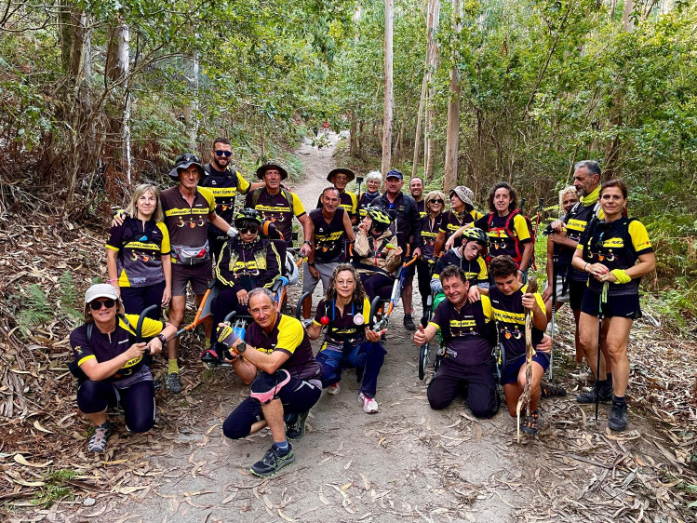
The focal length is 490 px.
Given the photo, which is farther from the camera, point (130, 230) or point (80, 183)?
point (80, 183)

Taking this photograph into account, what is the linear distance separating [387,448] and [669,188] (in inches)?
341

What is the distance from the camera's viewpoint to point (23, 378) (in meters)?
4.64

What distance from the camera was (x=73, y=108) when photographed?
669cm

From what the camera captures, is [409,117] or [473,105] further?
[409,117]

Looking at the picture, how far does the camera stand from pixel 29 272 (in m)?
5.80

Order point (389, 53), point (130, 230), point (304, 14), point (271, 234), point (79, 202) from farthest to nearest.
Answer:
point (389, 53) → point (304, 14) → point (79, 202) → point (271, 234) → point (130, 230)

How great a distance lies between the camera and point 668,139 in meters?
8.28

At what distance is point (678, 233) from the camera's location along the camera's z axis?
8406 millimetres

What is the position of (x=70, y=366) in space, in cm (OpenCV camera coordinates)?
(-237, 89, 417)

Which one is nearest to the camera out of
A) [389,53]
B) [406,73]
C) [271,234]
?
[271,234]

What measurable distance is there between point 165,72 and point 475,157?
9430mm

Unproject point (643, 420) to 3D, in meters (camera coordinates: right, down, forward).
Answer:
(2.85, 1.53, 4.71)

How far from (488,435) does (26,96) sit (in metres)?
5.93

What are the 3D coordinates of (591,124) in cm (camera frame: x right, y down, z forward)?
(526, -297, 1064)

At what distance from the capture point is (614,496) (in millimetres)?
3776

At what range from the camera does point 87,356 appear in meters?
4.10

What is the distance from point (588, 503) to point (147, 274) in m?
4.46

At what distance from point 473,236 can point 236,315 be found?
271cm

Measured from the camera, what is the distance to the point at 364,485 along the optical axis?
3901 millimetres

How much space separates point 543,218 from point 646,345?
6.62m

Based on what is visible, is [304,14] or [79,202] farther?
[304,14]

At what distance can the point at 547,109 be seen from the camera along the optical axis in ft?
31.8
